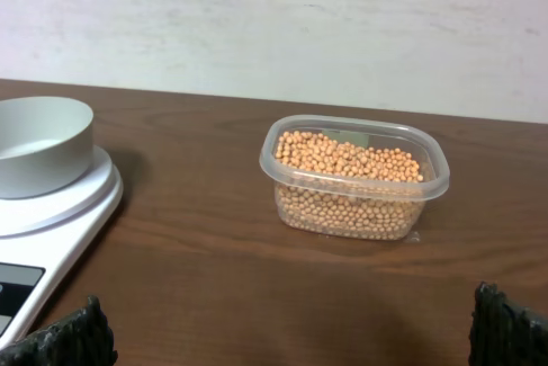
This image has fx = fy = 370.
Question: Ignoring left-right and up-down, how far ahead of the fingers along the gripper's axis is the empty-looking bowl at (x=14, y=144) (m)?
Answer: ~0.269 m

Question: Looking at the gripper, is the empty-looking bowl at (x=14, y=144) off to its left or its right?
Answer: Left

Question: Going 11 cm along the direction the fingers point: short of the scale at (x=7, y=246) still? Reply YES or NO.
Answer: YES

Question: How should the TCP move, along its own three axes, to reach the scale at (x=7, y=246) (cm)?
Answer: Left: 21.4 cm, down: 7.7 cm, forward: 16.7 cm

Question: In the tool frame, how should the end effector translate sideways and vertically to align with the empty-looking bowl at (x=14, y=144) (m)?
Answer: Left: 0.263 m, down: 0.025 m

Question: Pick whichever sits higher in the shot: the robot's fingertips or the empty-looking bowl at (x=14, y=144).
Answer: The empty-looking bowl at (x=14, y=144)

